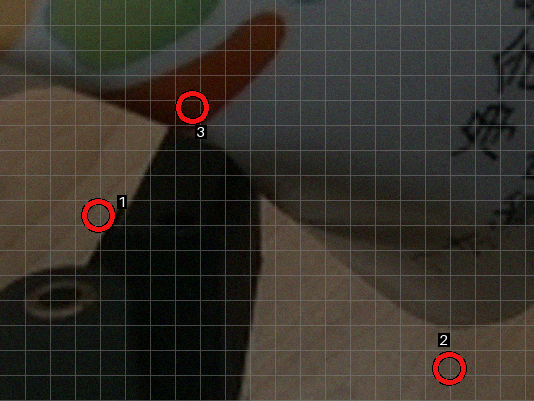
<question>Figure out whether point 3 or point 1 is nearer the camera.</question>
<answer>Point 3</answer>
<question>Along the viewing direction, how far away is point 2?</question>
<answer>197 millimeters</answer>
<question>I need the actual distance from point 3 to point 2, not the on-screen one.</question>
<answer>151 millimeters</answer>
